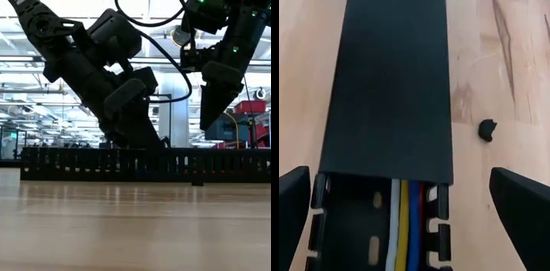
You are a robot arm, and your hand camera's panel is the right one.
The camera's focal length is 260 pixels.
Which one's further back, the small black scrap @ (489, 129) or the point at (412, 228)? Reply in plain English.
Between the small black scrap @ (489, 129) and the point at (412, 228), the more distant from the lens is the small black scrap @ (489, 129).
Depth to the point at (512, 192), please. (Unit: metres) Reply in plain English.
The distance between the lens and the point at (512, 192) is 0.096m.
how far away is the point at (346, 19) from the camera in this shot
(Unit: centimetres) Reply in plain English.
From the viewpoint of this photo, the point at (346, 19) is 11.3cm away.
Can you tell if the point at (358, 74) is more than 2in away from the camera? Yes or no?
yes
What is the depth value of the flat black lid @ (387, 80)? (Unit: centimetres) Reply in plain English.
The range from the camera to the flat black lid @ (387, 80) is 10.6cm.
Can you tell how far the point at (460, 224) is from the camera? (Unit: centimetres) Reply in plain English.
From the lens, the point at (460, 224) is about 14.2cm away.
